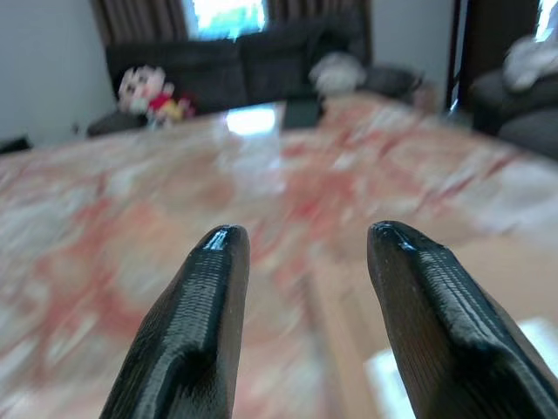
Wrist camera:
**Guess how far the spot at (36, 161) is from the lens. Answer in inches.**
roughly 30.8in

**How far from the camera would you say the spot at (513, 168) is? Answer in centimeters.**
roughly 38.6cm

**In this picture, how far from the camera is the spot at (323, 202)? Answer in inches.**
roughly 14.7in

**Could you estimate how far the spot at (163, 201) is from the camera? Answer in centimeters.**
roughly 43.4cm

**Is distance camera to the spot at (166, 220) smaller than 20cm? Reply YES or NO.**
NO

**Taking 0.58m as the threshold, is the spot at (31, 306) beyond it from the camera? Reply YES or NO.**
NO

